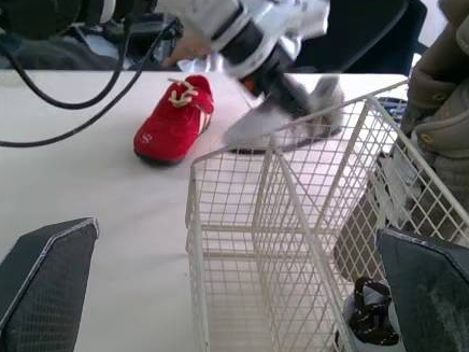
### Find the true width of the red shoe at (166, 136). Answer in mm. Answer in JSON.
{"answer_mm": 64}

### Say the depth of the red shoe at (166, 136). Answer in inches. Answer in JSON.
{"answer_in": 19.5}

